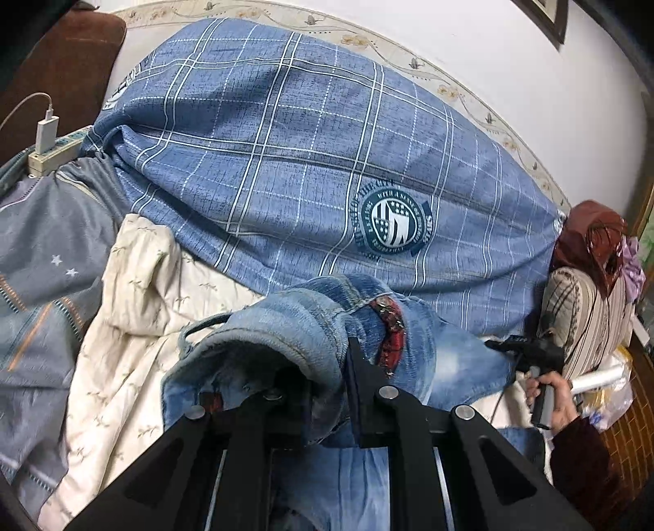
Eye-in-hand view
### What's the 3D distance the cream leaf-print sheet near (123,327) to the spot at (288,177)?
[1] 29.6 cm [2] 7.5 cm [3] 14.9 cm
[1]

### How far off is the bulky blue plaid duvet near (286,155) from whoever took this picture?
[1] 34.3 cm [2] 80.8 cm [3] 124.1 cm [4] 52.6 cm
[1]

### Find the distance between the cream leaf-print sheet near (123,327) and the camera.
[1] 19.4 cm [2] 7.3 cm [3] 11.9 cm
[1]

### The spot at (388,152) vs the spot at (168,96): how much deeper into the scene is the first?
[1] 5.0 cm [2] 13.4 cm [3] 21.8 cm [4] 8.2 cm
[2]

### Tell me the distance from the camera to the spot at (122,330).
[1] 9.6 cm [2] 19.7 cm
[2]

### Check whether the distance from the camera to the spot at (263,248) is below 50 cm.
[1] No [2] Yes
[2]

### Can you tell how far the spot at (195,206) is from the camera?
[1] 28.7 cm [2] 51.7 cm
[1]

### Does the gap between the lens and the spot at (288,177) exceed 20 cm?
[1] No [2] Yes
[2]

